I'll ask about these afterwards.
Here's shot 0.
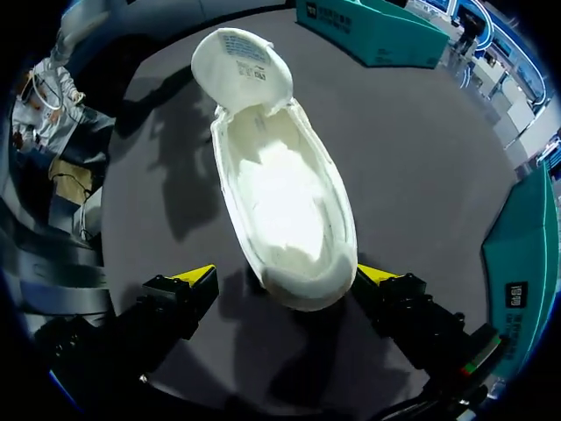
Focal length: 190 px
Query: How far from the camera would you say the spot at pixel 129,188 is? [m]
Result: Approximately 0.238 m
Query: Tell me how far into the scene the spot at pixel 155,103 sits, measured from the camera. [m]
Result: Approximately 0.305 m
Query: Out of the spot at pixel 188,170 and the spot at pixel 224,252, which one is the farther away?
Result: The spot at pixel 188,170
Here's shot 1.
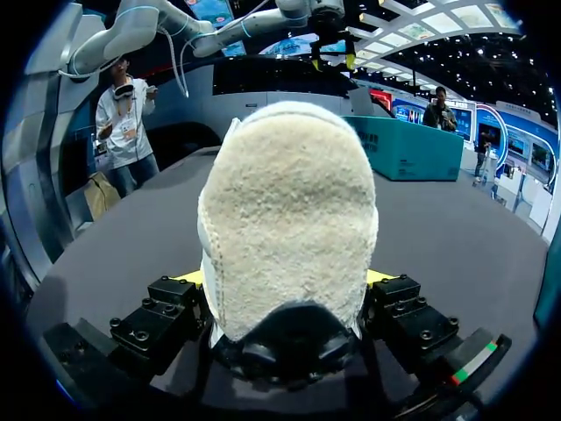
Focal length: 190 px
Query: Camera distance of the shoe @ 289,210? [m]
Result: Approximately 0.054 m
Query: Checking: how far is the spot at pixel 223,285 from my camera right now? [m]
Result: Approximately 0.055 m
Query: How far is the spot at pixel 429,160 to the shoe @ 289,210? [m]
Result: Approximately 0.482 m
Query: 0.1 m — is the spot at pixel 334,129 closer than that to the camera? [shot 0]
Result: No
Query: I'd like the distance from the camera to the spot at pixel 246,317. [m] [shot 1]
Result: Approximately 0.055 m
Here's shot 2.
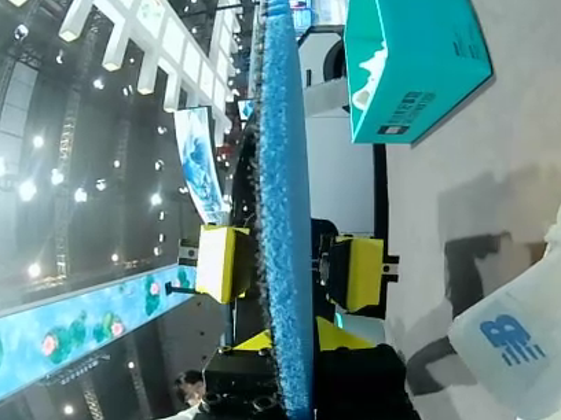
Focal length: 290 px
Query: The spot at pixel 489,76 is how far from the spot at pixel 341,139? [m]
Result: Approximately 2.358 m
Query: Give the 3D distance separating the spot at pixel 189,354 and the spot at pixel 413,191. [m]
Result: Approximately 7.477 m
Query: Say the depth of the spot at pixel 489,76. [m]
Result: Approximately 0.260 m
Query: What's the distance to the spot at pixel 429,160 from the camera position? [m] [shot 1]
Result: Approximately 0.353 m
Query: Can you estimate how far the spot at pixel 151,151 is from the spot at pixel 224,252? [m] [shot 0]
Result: Approximately 0.226 m
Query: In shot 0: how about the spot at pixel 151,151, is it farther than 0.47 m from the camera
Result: No
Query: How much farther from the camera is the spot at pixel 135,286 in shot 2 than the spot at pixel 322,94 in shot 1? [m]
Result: 3.600 m
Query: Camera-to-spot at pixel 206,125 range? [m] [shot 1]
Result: Approximately 2.241 m
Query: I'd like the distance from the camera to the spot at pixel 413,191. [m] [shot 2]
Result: Approximately 0.620 m
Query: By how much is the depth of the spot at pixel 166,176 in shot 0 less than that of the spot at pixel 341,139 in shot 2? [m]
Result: 2.313 m
